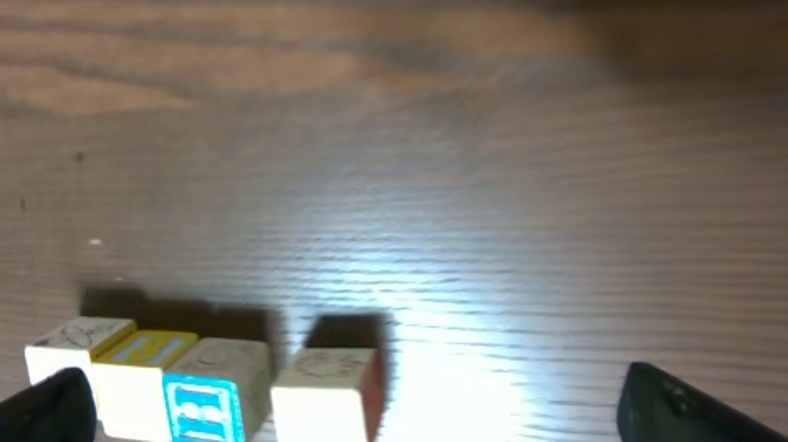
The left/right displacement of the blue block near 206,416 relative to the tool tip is 50mm to the left.
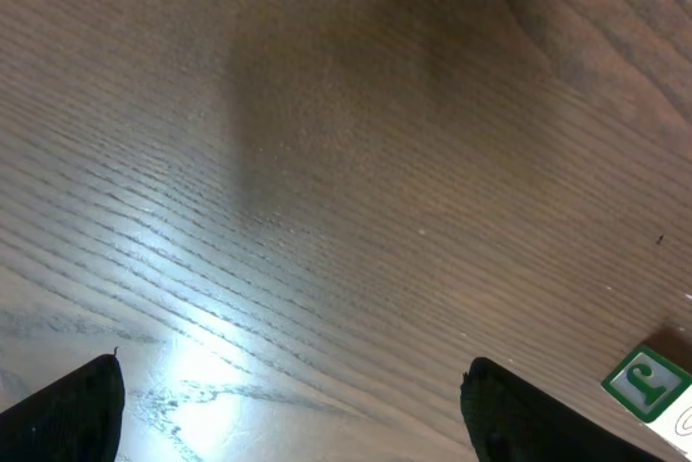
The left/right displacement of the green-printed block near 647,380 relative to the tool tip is 174mm to the right.
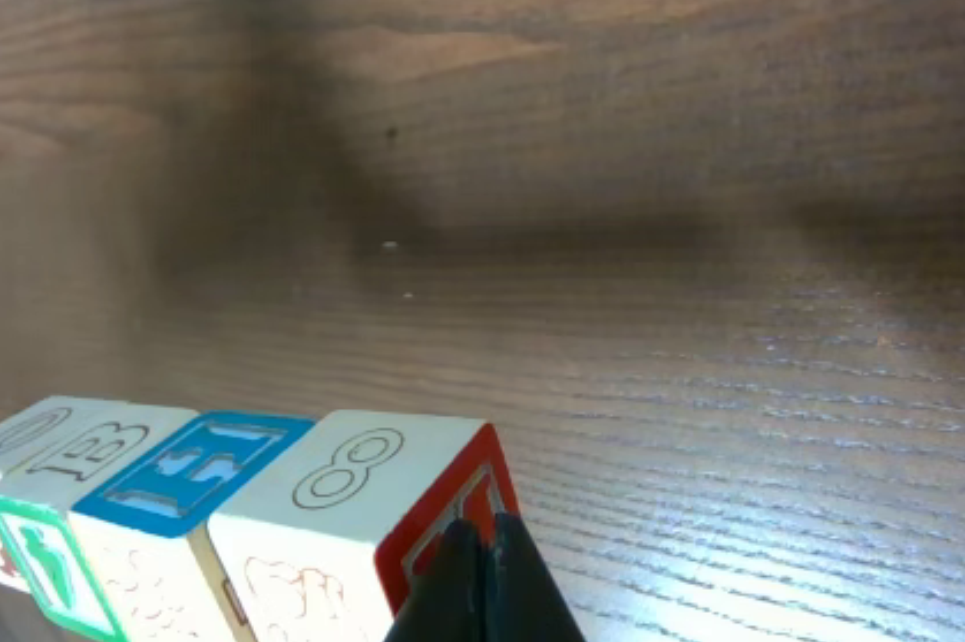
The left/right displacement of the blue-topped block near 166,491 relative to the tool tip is 45mm to the left.
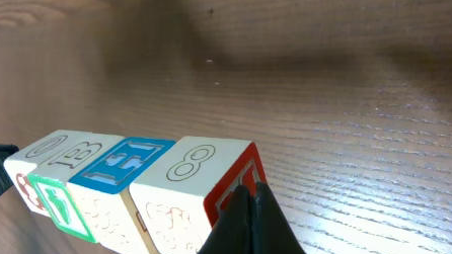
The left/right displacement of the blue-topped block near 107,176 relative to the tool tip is 45mm to the left.
